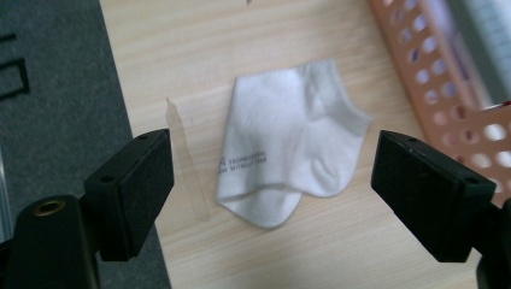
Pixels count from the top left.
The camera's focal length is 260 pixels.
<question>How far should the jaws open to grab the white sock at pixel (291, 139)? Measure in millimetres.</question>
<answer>My estimate is 100mm.</answer>
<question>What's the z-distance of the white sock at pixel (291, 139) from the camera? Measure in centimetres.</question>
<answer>18.9cm, roughly.</answer>
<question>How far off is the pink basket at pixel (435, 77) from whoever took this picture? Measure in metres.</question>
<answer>The pink basket at pixel (435, 77) sits about 0.162m away.</answer>
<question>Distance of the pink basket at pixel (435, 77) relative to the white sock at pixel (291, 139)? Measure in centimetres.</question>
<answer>Somewhere around 9.8cm.</answer>
